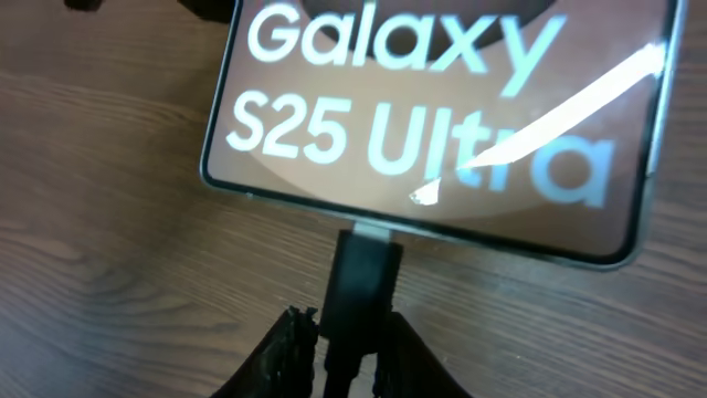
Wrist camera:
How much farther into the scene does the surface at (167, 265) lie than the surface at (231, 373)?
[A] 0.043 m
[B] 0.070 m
[A]
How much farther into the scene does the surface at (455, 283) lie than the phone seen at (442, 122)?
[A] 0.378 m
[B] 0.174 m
[B]
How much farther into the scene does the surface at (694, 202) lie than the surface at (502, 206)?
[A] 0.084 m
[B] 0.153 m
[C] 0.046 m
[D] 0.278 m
[B]
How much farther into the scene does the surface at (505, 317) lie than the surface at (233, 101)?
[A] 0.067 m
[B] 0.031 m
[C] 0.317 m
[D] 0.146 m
[D]
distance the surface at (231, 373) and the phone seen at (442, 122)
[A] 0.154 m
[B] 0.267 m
[B]
